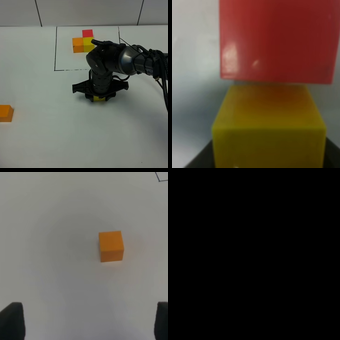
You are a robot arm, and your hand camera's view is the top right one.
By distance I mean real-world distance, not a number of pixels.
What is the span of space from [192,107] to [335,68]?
8.6 centimetres

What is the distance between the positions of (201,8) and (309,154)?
88 mm

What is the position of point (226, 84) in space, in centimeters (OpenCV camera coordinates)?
(-1.7, 0.0, 12.2)

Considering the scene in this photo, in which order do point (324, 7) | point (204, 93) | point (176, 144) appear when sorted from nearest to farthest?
point (324, 7) < point (176, 144) < point (204, 93)

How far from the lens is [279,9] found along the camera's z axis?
0.071 meters

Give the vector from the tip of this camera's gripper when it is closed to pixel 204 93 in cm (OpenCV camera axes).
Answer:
(-3.5, -2.6, 0.4)

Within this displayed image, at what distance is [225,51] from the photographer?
0.075m

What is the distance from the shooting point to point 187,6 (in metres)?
0.112

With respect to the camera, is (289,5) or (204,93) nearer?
(289,5)

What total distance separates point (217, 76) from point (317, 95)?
0.193 feet

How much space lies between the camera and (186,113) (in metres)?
0.127

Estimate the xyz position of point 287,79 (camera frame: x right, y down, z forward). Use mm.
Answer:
(11, -2, 77)

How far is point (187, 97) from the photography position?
0.125m

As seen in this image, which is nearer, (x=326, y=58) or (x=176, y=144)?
(x=326, y=58)

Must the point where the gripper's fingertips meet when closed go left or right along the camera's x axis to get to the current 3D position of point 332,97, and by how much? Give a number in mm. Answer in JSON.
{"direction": "right", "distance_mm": 39}

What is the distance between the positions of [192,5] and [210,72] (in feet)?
0.120

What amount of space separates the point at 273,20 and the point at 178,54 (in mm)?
68

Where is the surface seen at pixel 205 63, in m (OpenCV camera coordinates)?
(-0.028, -0.012, 0.119)

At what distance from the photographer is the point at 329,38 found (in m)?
0.073

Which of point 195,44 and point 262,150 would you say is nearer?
point 262,150

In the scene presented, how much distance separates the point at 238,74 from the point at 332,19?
3.7 cm

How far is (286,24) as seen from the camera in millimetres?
72

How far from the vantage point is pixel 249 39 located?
74 millimetres

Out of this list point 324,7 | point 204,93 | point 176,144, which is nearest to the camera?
point 324,7

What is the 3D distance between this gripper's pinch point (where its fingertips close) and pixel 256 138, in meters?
0.041

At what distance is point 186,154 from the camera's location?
107 mm
